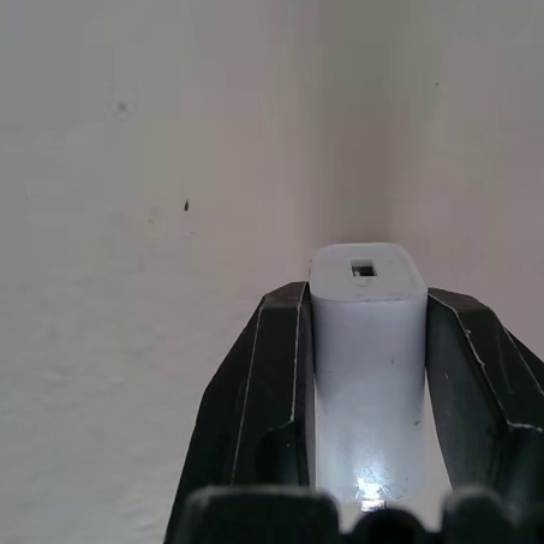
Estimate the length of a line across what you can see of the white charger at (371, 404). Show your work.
Physical span ~ 5.5 cm
Edges: (366, 242), (375, 498)
Span in the image = sqrt((375 - 366)**2 + (498 - 242)**2) = 256 px
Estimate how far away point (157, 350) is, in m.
0.144
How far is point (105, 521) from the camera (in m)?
0.160
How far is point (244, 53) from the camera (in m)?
0.124
